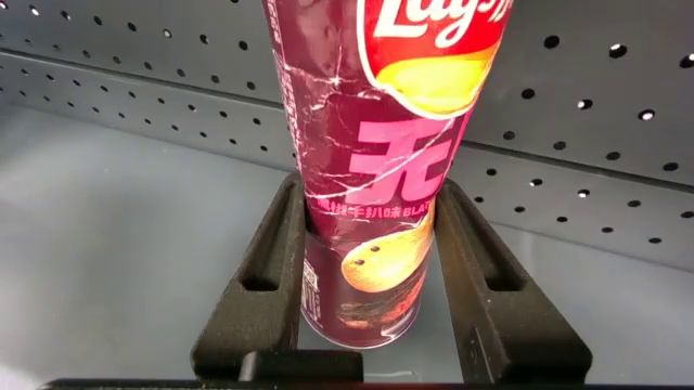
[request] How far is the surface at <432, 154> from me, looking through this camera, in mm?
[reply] 88 millimeters from the camera.
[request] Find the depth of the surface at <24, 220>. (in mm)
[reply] 249 millimeters.
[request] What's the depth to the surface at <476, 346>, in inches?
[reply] That's 3.2 inches.
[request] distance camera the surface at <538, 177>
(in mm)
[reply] Around 195 millimeters.
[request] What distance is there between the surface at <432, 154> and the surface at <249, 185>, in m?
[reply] About 0.197 meters, straight-line.
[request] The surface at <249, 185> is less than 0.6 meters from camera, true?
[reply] Yes.
